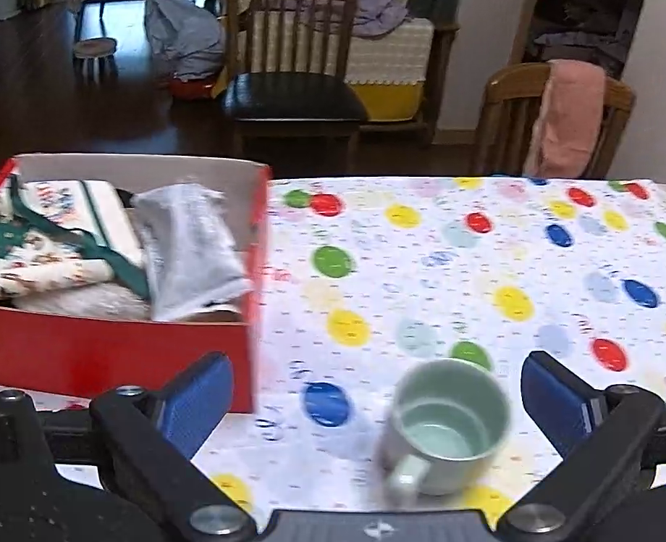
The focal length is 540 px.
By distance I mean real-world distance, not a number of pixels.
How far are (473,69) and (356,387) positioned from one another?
1982 mm

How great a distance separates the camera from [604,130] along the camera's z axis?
117.3 centimetres

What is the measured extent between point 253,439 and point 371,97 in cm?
173.9

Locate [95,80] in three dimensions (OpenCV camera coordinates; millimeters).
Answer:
(-1284, -989, 2578)

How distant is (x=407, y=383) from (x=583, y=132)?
1.013m

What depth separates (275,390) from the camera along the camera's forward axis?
435 millimetres

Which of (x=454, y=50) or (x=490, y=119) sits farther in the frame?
(x=454, y=50)

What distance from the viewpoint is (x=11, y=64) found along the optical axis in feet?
8.900

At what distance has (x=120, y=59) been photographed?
9.184 feet

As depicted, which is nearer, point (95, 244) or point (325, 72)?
point (95, 244)

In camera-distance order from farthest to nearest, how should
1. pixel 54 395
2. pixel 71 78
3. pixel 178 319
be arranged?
1. pixel 71 78
2. pixel 54 395
3. pixel 178 319

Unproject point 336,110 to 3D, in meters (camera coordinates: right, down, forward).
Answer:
(0.008, -0.474, 1.566)

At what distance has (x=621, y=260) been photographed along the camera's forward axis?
1.987ft

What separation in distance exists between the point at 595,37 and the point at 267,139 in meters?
2.267

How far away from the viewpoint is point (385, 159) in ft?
7.009

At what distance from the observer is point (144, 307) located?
1.297 ft

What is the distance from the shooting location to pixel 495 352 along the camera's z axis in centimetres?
48.5

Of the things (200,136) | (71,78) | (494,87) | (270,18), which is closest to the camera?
(494,87)

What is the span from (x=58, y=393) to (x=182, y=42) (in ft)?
7.148

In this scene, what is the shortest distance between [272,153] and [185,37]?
73.6 centimetres

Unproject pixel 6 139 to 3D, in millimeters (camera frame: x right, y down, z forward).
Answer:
(-1467, -553, 2058)

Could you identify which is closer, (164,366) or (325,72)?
(164,366)

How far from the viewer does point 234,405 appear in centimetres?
40.6
